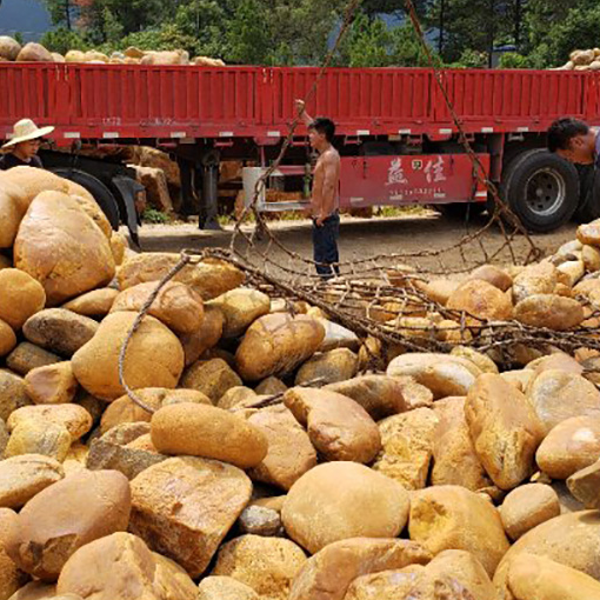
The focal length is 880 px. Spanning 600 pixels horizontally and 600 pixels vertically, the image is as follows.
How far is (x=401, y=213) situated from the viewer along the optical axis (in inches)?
563

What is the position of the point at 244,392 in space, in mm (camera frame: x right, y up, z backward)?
(-252, -416, -4018)

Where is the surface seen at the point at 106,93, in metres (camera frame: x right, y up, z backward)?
(-2.28, 2.43, -10.33)

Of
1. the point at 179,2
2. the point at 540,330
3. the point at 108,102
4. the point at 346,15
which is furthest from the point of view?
the point at 179,2

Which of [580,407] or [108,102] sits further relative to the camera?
[108,102]

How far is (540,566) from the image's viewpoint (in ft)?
7.26

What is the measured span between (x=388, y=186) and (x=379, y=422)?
27.4ft

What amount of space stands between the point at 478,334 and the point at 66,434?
224cm

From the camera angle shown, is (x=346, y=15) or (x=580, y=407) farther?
(x=346, y=15)

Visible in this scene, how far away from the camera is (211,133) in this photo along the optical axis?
10810mm

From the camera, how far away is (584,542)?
2.38m

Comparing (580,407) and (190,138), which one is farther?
(190,138)

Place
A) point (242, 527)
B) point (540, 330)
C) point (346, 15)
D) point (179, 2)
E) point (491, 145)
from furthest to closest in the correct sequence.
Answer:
point (179, 2) > point (491, 145) > point (346, 15) > point (540, 330) > point (242, 527)

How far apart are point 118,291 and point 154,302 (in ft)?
1.66

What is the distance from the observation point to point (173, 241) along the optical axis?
1181 centimetres

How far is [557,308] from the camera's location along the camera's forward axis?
499 centimetres

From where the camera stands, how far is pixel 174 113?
1064cm

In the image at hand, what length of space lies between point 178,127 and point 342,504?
8574 mm

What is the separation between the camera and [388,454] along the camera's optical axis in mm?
3273

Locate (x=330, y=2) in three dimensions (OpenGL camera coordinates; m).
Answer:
(1.26, 12.53, -36.72)

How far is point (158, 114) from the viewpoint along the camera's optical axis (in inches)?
417

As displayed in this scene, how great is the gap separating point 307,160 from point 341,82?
43.9 inches

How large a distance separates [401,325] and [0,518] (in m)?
2.62
